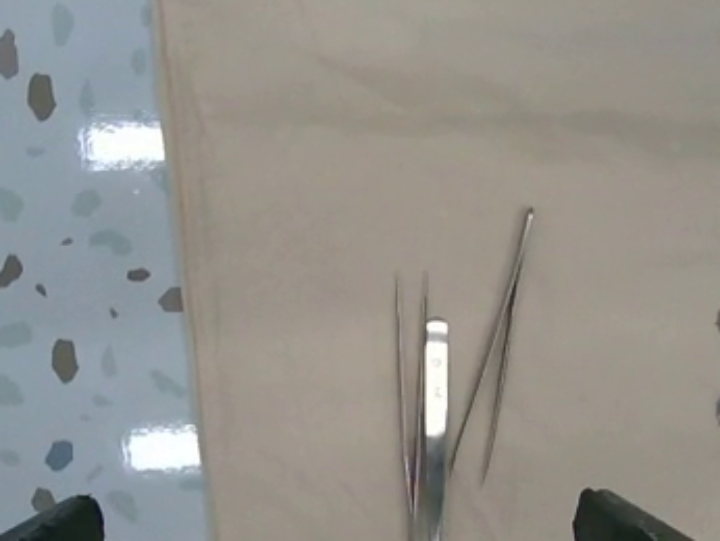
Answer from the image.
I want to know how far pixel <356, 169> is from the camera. 37 centimeters
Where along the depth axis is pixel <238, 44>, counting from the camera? 37 centimeters
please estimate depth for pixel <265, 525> 38 centimeters
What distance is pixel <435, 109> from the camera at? 37 centimeters
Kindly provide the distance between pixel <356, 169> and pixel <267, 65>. 6 centimeters
